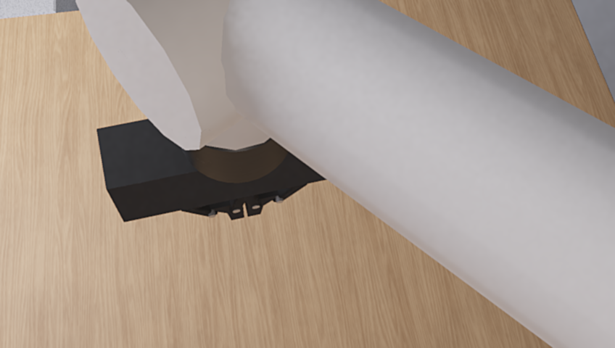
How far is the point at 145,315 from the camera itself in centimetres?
86.9

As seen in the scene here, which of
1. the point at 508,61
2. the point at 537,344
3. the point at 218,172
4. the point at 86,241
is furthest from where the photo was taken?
the point at 508,61

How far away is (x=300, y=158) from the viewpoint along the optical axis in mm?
269

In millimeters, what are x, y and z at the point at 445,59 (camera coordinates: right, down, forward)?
(40, -33, 231)

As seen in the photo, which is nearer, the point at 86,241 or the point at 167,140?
the point at 167,140

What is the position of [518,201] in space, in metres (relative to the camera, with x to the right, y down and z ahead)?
(0.053, 0.007, 0.203)

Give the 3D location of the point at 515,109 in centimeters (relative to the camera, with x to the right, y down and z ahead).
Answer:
(5.6, -1.8, 21.5)

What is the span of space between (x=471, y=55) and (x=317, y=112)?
49mm

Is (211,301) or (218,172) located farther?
(211,301)

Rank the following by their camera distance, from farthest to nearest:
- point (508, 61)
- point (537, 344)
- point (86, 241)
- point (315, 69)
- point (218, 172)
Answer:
point (508, 61) > point (86, 241) > point (537, 344) > point (218, 172) > point (315, 69)

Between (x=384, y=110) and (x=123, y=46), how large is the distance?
11.3cm

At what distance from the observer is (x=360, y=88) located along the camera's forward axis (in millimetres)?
234

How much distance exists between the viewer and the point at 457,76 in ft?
0.742

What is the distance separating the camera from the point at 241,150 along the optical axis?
36.5cm

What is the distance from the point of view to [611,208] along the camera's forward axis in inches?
7.56

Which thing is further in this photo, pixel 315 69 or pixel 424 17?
pixel 424 17

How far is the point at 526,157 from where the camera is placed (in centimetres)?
20.5

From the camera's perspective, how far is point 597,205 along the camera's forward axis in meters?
0.194

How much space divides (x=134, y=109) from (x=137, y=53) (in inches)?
29.20

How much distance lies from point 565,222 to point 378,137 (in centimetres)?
5.9

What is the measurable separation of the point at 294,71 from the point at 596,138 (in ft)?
0.301

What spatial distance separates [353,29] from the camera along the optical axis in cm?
24.5

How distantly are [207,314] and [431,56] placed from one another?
2.231 ft
